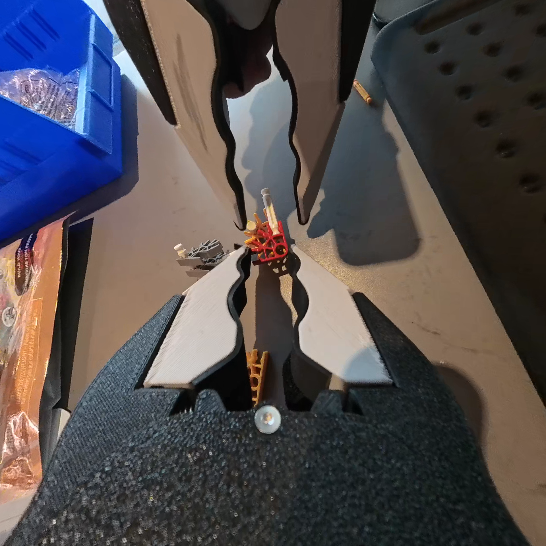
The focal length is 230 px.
* **sensor-to-point at (123,120) distance (cm):** 28.0
* **depth of the point at (497,334) (cm):** 11.6
* **the point at (497,334) → the point at (123,120) length (cm):** 40.3
* **the point at (311,271) distance to camera (cm):** 10.8
* **depth at the point at (431,481) (cm):** 4.3
